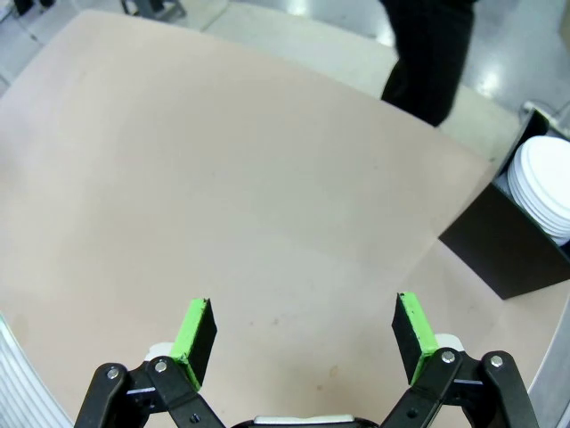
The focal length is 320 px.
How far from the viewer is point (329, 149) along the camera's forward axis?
38.7 cm

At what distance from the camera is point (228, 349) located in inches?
12.75

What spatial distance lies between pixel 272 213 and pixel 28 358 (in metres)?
0.435

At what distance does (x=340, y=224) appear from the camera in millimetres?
353

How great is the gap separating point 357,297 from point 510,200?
18.2 cm

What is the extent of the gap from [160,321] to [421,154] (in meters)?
0.368

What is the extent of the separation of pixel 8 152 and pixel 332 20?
68.07 inches

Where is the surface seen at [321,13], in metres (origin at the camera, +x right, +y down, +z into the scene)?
(0.210, -1.221, 1.637)

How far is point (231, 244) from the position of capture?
0.362m

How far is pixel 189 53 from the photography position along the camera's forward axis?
0.487 metres

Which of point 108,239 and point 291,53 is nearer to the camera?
point 108,239

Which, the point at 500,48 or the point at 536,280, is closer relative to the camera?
the point at 536,280

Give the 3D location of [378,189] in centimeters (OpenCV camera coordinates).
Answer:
(10.7, -3.6, 36.1)

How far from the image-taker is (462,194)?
0.346 metres

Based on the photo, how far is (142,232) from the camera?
383 millimetres

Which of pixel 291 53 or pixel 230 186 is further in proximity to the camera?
pixel 291 53

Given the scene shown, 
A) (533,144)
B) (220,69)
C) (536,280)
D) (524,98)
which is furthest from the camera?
(524,98)

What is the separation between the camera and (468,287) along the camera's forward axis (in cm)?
31.0

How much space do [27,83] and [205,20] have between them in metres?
1.536

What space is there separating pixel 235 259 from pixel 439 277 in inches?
8.85

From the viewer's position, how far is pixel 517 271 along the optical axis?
246 mm

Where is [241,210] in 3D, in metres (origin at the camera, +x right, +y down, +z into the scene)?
(-0.051, -0.012, 0.374)

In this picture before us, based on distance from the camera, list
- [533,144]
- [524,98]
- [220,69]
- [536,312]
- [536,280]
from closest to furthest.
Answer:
[533,144] < [536,280] < [536,312] < [220,69] < [524,98]
